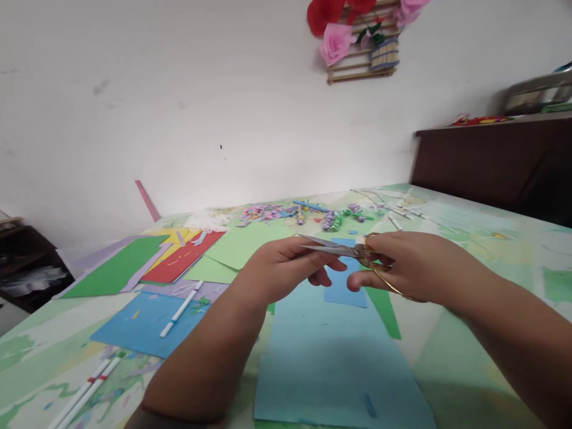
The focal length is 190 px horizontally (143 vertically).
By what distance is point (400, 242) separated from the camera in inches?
7.17

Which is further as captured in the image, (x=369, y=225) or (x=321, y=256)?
(x=369, y=225)

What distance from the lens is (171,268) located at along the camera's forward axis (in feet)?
1.535

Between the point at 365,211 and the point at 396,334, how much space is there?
0.476 m

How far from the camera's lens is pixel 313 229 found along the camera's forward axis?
590 mm

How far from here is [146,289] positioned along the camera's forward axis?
1.331 feet

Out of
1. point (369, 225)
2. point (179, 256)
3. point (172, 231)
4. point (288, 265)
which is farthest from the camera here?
point (172, 231)

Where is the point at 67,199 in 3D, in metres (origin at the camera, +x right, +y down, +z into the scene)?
(-1.134, -0.103, 0.851)

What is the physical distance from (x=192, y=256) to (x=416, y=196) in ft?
2.731

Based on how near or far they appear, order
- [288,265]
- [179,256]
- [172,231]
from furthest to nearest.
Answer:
[172,231] → [179,256] → [288,265]

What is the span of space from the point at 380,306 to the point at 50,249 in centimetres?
184.9

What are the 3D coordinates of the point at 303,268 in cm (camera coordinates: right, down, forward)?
(1.5, 6.2, 16.3)

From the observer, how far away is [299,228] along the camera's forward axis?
60.9cm

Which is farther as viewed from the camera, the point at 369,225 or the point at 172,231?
the point at 172,231

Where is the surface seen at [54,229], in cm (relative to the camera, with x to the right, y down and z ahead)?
(-138.7, 12.0, 97.3)

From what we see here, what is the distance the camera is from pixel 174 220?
82.7cm

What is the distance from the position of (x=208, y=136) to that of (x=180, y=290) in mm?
741

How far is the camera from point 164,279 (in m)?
0.433

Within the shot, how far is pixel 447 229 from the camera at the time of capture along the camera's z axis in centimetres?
53.5

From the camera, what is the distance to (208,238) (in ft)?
1.982

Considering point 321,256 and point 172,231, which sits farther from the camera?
point 172,231

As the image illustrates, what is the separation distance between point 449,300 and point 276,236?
45.4 cm

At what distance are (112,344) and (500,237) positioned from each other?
33.35 inches
